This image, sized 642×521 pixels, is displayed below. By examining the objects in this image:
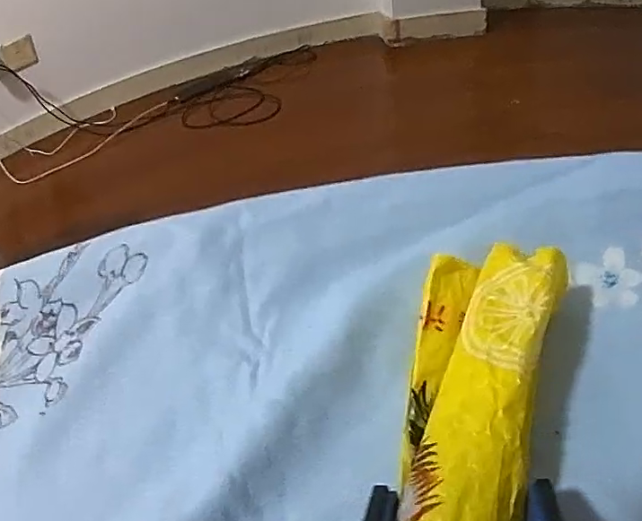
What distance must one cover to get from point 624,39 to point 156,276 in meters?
1.840

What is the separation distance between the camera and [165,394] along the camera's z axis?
0.156 meters

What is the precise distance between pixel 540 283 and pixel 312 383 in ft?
0.220

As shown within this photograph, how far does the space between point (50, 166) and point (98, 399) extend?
142.3 centimetres

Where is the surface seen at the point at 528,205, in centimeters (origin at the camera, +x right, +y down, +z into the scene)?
(6.9, -2.0, 17.7)

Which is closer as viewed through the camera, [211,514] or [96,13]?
[211,514]

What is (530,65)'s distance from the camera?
4.575 ft

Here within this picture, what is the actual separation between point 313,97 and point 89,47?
0.683m

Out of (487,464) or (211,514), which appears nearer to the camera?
(487,464)

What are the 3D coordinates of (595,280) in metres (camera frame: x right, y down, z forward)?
(0.087, 0.004, 0.160)

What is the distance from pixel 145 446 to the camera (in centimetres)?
14.6

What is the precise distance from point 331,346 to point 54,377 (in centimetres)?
9.6

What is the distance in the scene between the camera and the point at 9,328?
0.604ft

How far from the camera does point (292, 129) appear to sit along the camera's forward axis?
1253 mm

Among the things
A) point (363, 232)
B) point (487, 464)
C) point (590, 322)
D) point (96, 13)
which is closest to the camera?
point (487, 464)

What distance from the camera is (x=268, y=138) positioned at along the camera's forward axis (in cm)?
124.3

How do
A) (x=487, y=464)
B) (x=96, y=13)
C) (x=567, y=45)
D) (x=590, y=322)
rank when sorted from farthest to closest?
(x=567, y=45)
(x=96, y=13)
(x=590, y=322)
(x=487, y=464)

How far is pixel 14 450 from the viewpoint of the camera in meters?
0.152

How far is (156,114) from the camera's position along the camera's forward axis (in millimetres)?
1431

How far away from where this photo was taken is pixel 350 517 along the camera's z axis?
0.405ft

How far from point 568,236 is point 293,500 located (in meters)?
0.120

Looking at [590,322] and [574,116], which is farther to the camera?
[574,116]

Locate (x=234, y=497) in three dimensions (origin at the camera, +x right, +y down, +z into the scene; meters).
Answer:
(-0.024, 0.058, 0.131)
